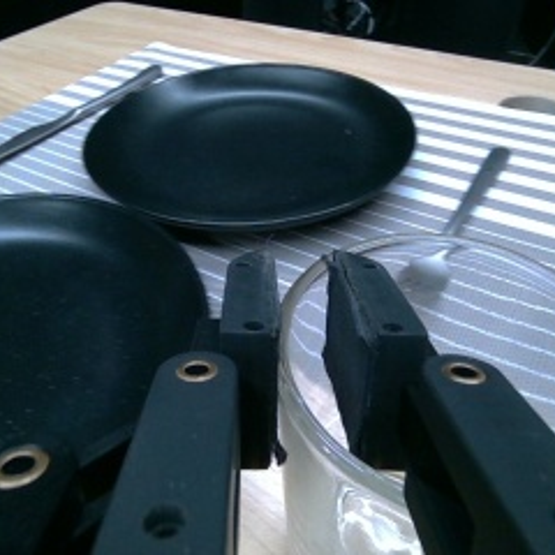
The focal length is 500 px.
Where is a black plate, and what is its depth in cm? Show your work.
Position in the image: (253, 146)
Edges: (84, 148), (412, 148)
Apparent size = 412 - 84 = 328 px
Actual size ~ 20.4 cm
Distance from the camera = focal length * actual size / apparent size = 500 * 20.4 / 328 = 31.1 cm
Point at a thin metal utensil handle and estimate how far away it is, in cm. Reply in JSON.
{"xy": [28, 137], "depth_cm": 37.9}
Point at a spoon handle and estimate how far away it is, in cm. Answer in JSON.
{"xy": [498, 156], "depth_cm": 32.9}
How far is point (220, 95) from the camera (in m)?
0.393
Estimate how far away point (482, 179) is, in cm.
30.8
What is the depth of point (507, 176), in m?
0.317
